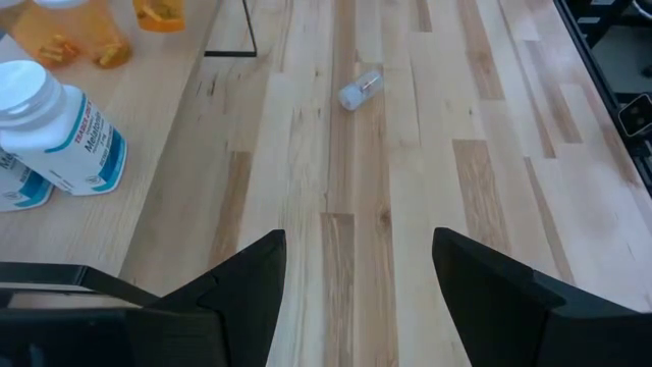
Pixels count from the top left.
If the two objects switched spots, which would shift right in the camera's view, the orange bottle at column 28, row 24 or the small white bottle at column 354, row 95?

the orange bottle

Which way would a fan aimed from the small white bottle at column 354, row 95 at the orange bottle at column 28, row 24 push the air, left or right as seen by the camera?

left

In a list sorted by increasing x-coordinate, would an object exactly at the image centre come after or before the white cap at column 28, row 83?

after

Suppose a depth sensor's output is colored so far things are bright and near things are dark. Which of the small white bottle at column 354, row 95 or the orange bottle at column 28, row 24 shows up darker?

the orange bottle

